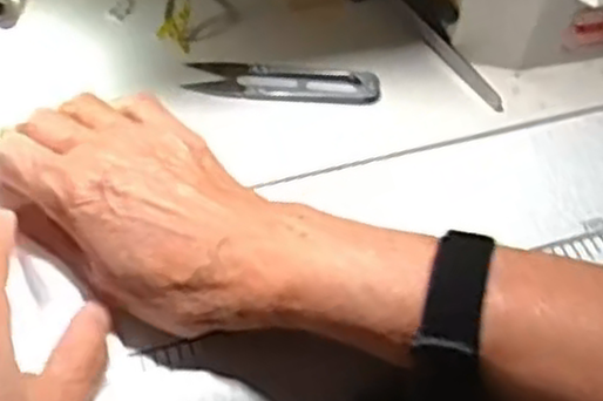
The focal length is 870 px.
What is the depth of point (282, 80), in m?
0.446
